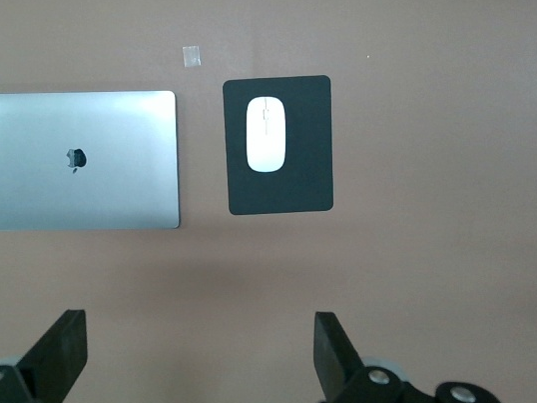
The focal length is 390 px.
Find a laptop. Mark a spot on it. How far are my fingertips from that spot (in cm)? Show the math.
Where the fingertips would meet: pixel (201, 320), depth ≈ 16.4 cm
Laptop: pixel (73, 160), depth ≈ 58.9 cm
Ahead = object depth − fingertip depth = 58.9 − 16.4 = 42.5 cm
Right of the fingertips ≈ -22.2 cm
Down from the fingertips ≈ -8.3 cm
Total distance = √(ahead² + right² + down²) = √(42.5² + (-22.2)² + (-8.3)²) = 48.7 cm
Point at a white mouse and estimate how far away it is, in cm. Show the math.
Pixel: (266, 110)
Opposite edges: (266, 96), (266, 171)
Size in pixels = 171 − 96 = 75 px
Actual size ≈ 11.4 cm
Distance = focal length × actual size ÷ size in pixels = 390 × 11.4 ÷ 75 = 59.3 cm
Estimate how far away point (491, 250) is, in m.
0.61
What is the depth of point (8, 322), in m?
0.63
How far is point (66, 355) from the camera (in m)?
0.13
